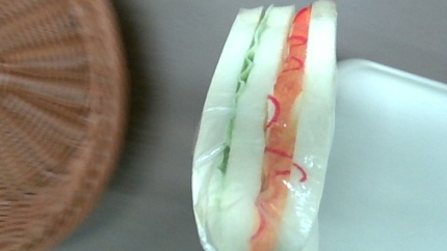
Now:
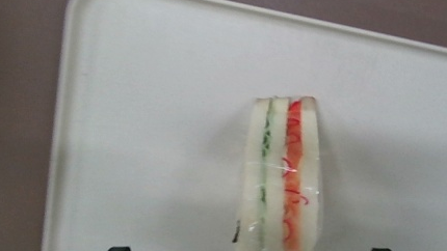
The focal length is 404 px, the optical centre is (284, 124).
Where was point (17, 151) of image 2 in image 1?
hidden
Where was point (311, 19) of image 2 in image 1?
out of view
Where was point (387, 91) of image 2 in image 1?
out of view
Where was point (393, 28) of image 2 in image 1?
out of view
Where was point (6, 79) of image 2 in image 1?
hidden
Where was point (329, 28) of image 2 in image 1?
out of view
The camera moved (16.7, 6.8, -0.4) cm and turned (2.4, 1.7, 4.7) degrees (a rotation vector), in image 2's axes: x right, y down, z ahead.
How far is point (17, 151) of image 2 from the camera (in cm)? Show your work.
Same point in image 1: hidden, so can't triangulate
Estimated depth ≈ 32.4 cm
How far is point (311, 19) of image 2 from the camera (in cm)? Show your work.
Same point in image 1: out of view, so can't triangulate
Estimated depth ≈ 29.8 cm
